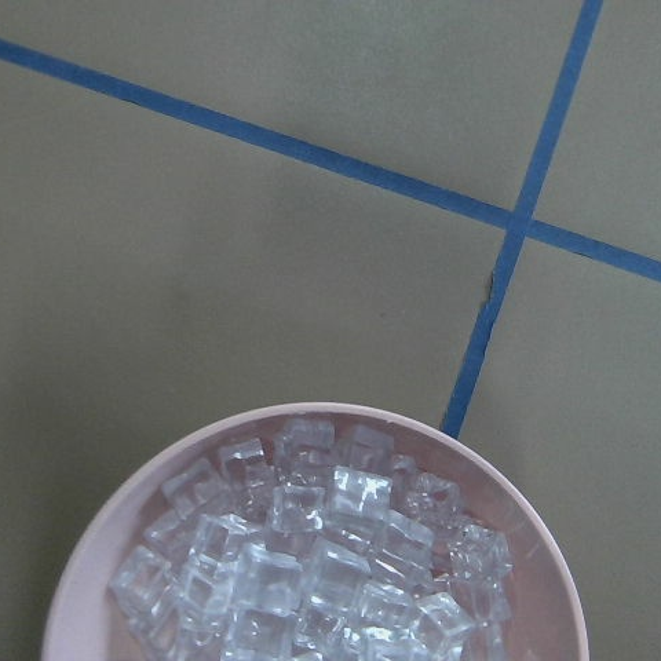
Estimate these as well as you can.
With fingers that open to 6.4 cm, is the ice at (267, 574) too wide for the gripper to close around it?
A) No B) Yes
Answer:
A
Looking at the picture, would you say the ice is left or right of the pink container at (84, 625)?
A) left B) right
Answer:
B
